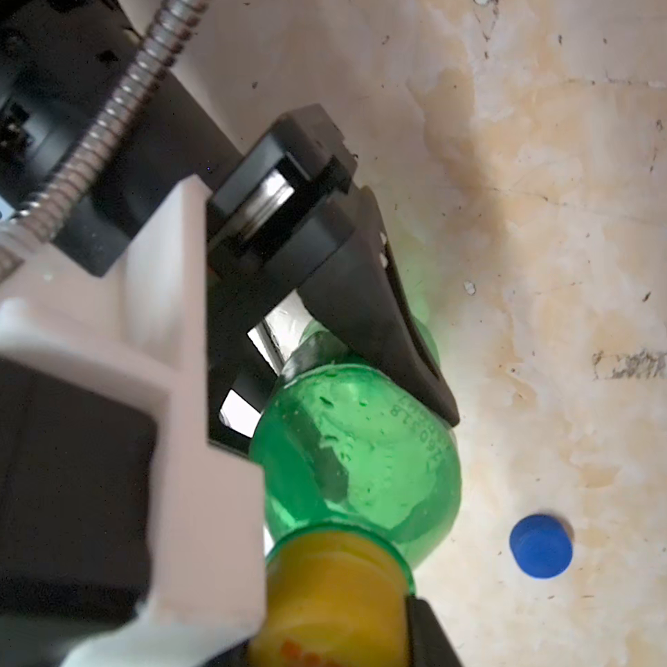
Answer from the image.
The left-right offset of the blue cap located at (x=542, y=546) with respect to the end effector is 11.9 centimetres to the right.
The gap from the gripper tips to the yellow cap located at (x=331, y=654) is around 1.7 centimetres.
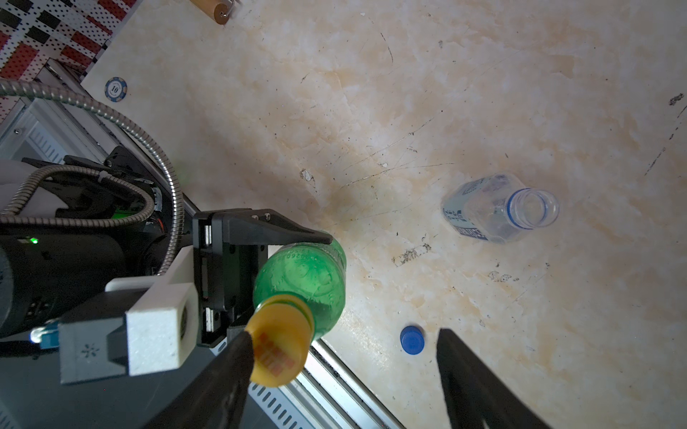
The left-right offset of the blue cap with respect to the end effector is 9.0 centimetres to the right.
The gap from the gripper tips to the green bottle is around 6.4 centimetres.
